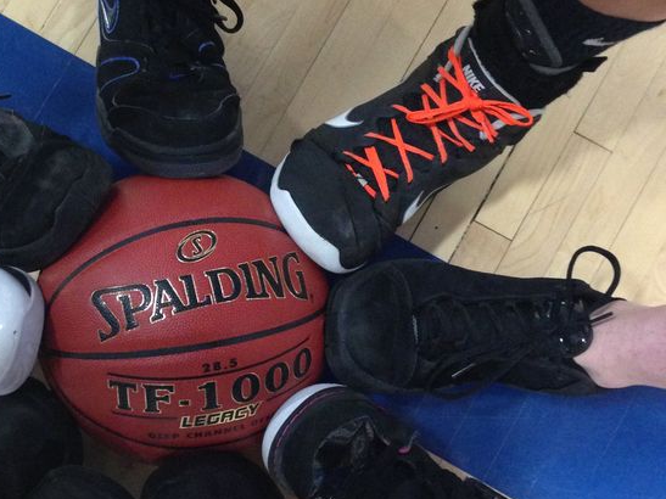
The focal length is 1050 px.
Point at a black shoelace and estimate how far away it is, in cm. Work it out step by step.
Location: (505, 329)
Edges: (423, 355), (615, 290)
Size in the image = sqrt((615 - 423)^2 + (355 - 290)^2) = 203 px
Real size ≈ 15.9 cm
Distance = focal length * real size / size in the image = 1050 * 15.9 / 203 = 82.2 cm
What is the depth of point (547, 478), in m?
0.876
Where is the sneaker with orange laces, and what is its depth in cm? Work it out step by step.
Location: (412, 139)
Edges: (290, 234), (599, 59)
Size in the image = sqrt((599 - 290)^2 + (234 - 59)^2) = 355 px
Real size ≈ 27.4 cm
Distance = focal length * real size / size in the image = 1050 * 27.4 / 355 = 81.0 cm
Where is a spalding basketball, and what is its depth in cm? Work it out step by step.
Location: (183, 318)
Edges: (73, 410), (283, 228)
Size in the image = sqrt((283 - 73)^2 + (410 - 228)^2) = 278 px
Real size ≈ 20.1 cm
Distance = focal length * real size / size in the image = 1050 * 20.1 / 278 = 75.9 cm
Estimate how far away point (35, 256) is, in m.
0.773
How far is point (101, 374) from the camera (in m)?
0.752
